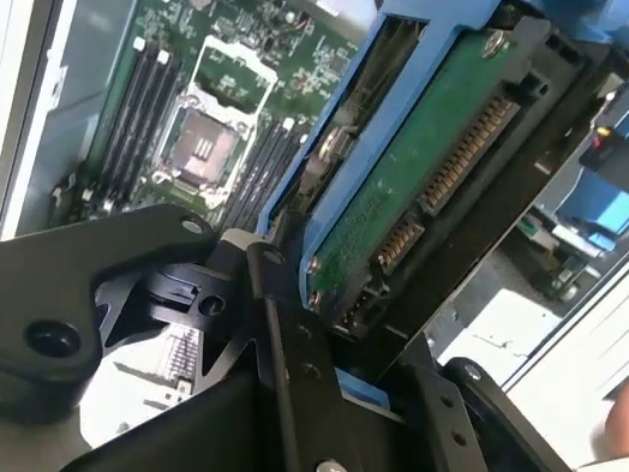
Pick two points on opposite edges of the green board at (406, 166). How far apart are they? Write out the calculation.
Physical span: about 6.0 cm
Edges: (321, 292), (482, 57)
Span in the image = sqrt((482 - 321)^2 + (292 - 57)^2) = 285 px
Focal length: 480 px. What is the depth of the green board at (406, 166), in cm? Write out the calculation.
Distance = focal length * physical span / span in the image = 480 * 6.0 / 285 = 10.1 cm
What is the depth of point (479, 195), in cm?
9.0
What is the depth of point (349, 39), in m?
0.409
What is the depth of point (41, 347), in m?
0.067
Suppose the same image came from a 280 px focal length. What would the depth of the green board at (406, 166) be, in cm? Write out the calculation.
Distance = focal length * physical span / span in the image = 280 * 6.0 / 285 = 5.9 cm
